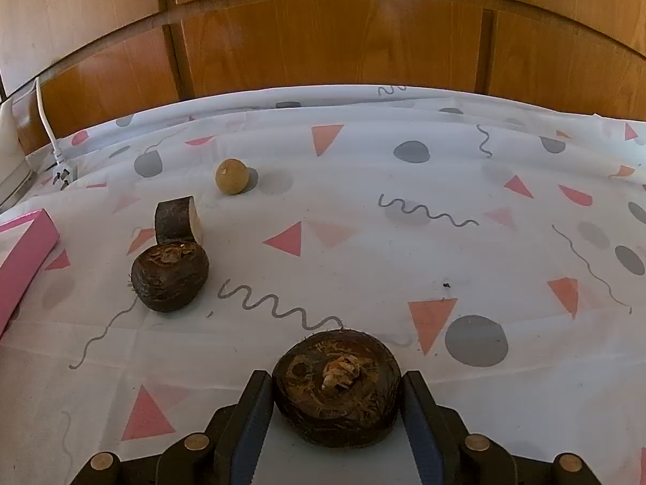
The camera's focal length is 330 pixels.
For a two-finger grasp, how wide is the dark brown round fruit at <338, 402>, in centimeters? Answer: 4 cm
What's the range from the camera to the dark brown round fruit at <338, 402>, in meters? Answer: 0.10 m
